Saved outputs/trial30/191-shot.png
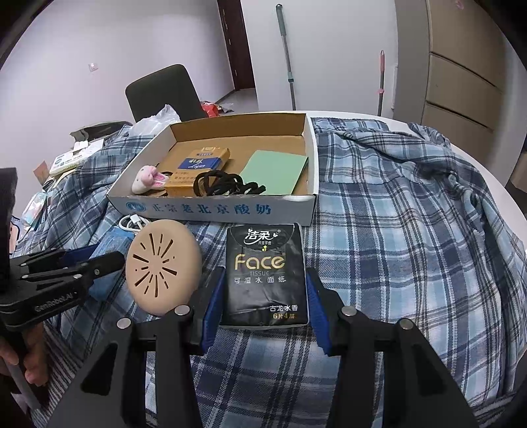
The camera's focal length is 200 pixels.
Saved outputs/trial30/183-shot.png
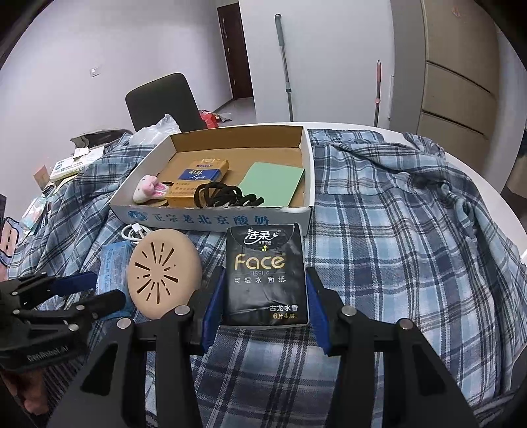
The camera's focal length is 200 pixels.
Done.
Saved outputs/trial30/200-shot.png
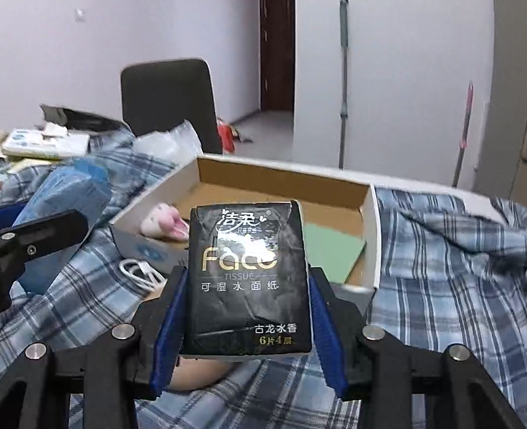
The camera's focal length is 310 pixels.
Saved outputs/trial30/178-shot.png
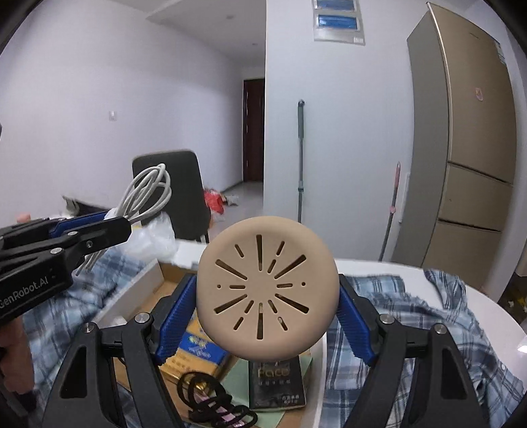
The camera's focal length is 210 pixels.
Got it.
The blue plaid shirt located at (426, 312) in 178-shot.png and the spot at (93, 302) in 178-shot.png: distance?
467 millimeters
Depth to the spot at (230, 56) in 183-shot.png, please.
2966 millimeters
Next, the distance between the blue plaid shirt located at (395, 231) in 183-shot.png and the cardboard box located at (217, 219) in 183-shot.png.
182 millimeters
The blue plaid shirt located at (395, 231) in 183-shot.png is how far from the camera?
179 millimeters
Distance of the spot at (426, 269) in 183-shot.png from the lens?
140 millimeters
